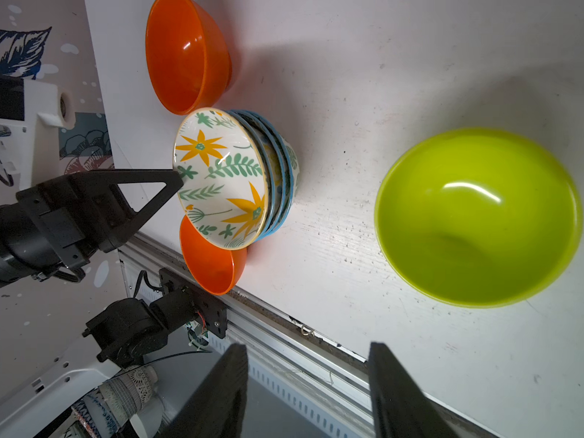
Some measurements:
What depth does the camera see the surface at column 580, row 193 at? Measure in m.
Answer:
0.154 m
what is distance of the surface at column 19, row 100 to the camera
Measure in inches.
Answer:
7.7 in
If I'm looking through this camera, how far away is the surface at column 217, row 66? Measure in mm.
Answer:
258 mm
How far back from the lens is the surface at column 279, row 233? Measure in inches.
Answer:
12.6 in
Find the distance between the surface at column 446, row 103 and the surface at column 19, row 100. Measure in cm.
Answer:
32.5 cm
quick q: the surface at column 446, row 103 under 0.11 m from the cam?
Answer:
no
